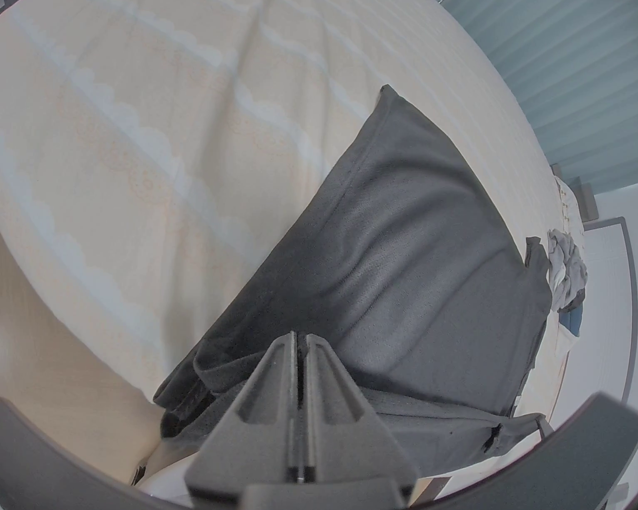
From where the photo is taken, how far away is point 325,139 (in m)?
0.15

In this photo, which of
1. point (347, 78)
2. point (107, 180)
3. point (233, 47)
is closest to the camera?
point (107, 180)

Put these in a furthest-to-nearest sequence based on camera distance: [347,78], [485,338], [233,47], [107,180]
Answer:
[485,338] → [347,78] → [233,47] → [107,180]

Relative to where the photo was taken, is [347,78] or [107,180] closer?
[107,180]

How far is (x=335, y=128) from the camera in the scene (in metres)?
0.15

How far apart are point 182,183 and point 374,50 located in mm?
273

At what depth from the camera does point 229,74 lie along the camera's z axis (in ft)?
0.34

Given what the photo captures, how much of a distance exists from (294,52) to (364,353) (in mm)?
247

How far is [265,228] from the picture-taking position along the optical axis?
121mm

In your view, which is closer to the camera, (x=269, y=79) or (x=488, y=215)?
(x=269, y=79)

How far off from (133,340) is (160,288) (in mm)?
33

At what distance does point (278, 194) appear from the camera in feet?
0.41

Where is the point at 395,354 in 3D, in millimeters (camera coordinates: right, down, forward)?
(57, 74, 152)

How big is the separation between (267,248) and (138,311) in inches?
3.07

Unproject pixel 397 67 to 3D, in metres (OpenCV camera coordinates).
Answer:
(0.106, -0.232, 0.206)

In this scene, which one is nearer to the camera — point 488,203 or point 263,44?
point 263,44

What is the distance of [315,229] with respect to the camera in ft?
0.43

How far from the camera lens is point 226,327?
10.5 centimetres

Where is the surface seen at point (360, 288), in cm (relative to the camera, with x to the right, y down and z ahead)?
(2.7, 2.2, 14.1)

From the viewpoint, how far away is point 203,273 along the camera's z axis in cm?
10.3

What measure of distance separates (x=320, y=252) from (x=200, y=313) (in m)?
0.08

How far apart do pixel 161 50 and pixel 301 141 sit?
0.433 feet

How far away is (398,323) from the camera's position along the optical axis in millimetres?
154
